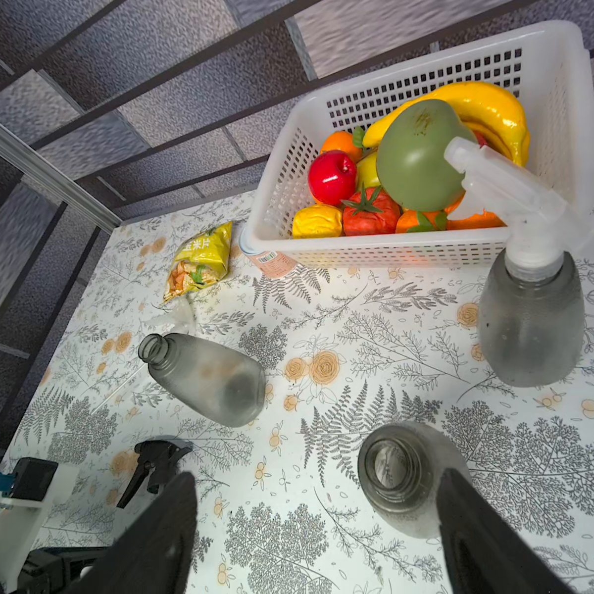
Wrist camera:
<question>Estimate depth: the bottle at (212, 376). Answer in cm.</question>
<answer>34.6 cm.</answer>
<question>Measure the sideways offset of the bottle at (212, 376) from the jaws. Answer in cm.</question>
<answer>10.8 cm to the left.</answer>
